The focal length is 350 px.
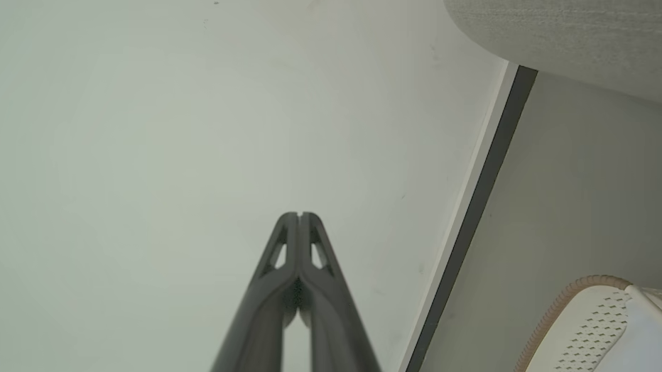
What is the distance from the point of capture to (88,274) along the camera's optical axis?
2.413 ft

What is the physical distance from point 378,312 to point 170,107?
679mm

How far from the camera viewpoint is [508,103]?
68.6 centimetres

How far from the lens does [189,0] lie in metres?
0.547

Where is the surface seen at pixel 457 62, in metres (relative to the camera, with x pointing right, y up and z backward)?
(0.223, 0.221, -0.650)

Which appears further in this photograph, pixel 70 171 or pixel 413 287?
pixel 413 287

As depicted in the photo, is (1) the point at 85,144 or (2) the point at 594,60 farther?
(1) the point at 85,144

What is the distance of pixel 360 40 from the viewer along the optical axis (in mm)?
609

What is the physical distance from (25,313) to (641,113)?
4.146 ft

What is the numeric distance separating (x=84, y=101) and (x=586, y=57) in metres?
0.704

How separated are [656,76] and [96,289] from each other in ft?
3.171

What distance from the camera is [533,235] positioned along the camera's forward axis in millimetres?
678

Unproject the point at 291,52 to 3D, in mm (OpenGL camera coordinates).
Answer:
(-71, 229, -602)

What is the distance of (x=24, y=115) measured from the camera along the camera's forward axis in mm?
578

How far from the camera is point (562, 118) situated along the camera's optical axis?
63.2 centimetres

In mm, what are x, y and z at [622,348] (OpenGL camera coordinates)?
(358, -200, -431)

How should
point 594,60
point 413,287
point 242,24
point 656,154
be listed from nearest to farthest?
point 594,60 < point 656,154 < point 242,24 < point 413,287

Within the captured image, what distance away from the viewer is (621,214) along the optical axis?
51.6 centimetres

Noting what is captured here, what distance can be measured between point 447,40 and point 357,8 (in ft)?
0.551

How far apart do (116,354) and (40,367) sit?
0.219 meters

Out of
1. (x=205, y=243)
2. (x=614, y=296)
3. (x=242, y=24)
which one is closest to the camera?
(x=614, y=296)

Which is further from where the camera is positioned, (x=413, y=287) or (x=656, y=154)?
(x=413, y=287)

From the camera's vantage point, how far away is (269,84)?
619mm
